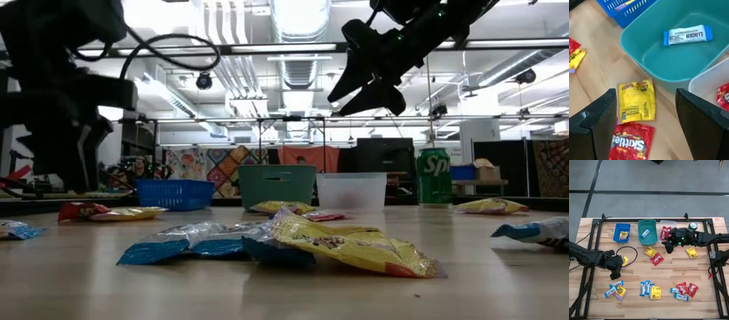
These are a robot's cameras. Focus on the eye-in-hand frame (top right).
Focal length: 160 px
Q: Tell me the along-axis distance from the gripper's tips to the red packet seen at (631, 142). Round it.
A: 10 cm
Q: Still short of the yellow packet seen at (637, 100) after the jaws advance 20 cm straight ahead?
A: no
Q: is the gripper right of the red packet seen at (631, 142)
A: yes
